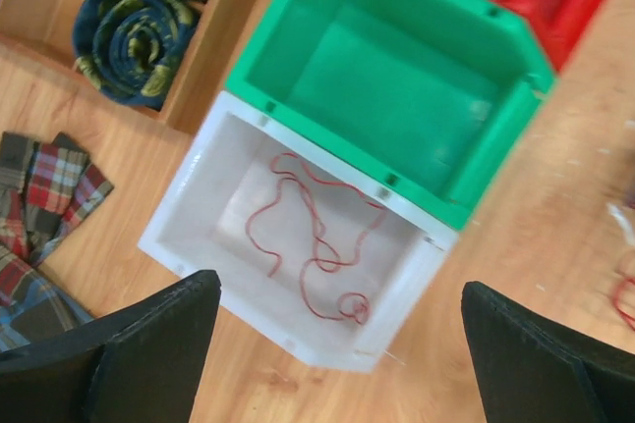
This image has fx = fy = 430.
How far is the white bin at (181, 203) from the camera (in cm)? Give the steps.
Physical size ~ 18.3 cm
Opposite edges: (177, 171), (407, 313)
Size in pixels = sqrt((407 - 177)**2 + (313 - 171)**2) = 270 px
Depth = focal length * physical size / size in pixels = 430 * 18.3 / 270 = 29.1 cm
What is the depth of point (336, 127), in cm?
33.5
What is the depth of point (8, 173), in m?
0.374
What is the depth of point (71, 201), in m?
0.374
